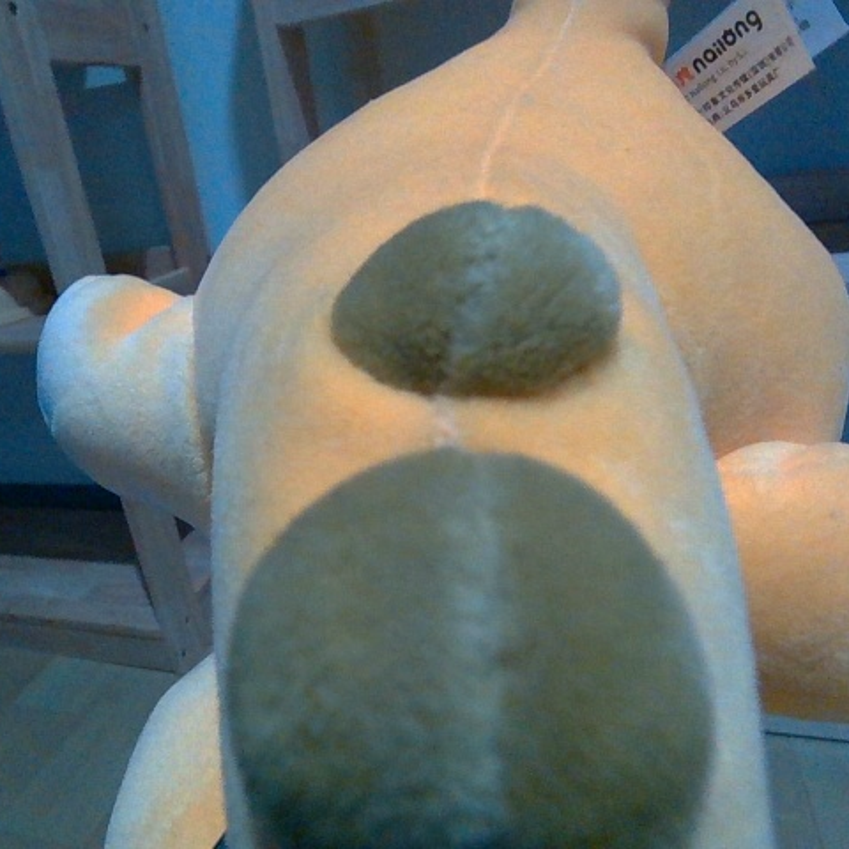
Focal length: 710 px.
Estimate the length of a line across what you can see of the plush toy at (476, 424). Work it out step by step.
Real span ~ 13.9 cm
Edges: (50, 424), (839, 424)
Span in pixels = 839 - 50 = 789 px
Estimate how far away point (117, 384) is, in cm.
12.3
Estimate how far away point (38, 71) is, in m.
0.687
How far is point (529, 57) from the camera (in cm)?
12.6
